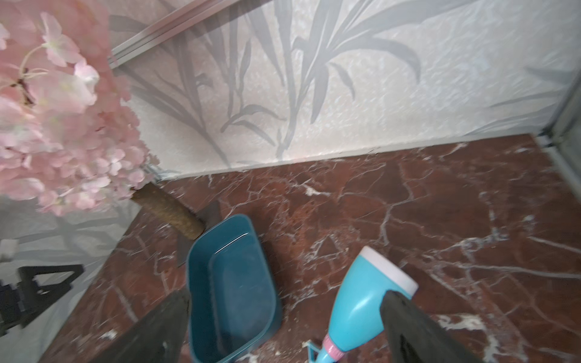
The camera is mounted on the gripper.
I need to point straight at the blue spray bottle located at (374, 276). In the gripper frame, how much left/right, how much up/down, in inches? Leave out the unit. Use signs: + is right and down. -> (5, 6)
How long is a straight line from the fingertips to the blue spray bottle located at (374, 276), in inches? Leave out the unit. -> 9
